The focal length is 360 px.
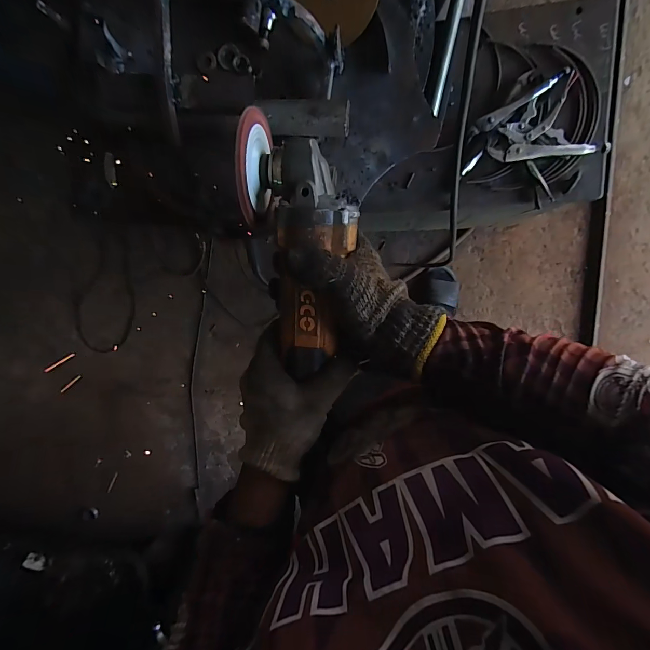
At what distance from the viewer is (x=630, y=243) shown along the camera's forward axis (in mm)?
1113

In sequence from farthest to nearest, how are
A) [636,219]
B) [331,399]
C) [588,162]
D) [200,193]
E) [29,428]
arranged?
1. [29,428]
2. [636,219]
3. [588,162]
4. [200,193]
5. [331,399]

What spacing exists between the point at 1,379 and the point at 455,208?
1821mm

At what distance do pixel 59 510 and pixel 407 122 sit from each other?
71.15 inches

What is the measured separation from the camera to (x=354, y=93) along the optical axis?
39.0 cm

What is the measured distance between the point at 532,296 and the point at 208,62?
1.12 metres

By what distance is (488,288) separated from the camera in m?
1.18

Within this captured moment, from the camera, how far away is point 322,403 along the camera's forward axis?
1.088 ft

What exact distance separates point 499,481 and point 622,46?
136.5cm

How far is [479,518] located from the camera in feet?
0.71

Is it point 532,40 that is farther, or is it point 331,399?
point 532,40

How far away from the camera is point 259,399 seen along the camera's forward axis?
1.084ft

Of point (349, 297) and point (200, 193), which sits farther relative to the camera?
point (200, 193)

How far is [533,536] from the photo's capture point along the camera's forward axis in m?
0.19

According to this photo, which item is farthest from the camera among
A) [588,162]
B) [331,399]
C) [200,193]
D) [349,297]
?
[588,162]

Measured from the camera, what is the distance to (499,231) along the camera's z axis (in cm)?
114.1

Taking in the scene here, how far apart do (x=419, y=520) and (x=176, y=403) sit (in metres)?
1.33

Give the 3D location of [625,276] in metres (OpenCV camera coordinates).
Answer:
(0.926, -0.149, 1.120)

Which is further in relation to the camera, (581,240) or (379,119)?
(581,240)

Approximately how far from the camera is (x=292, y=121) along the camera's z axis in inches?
14.23

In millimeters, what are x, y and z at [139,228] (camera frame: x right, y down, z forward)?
(-635, -331, 1246)

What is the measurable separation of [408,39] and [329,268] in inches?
10.67

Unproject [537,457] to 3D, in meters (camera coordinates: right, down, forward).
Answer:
(0.132, 0.083, 0.227)
